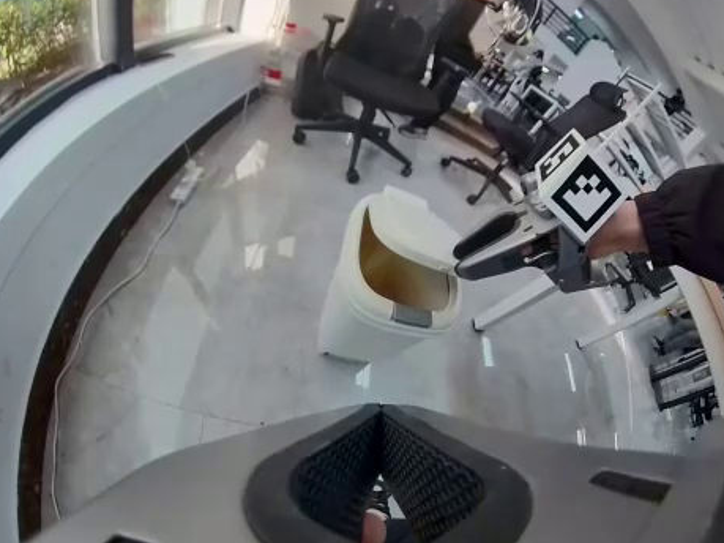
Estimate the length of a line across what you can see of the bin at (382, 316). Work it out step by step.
Physical size: about 21.8 cm
Edges: (337, 264), (460, 299)
Size in the image = sqrt((460 - 337)^2 + (299 - 264)^2) = 128 px
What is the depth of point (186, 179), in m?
0.69
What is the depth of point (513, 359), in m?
0.91
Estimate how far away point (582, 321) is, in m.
1.32
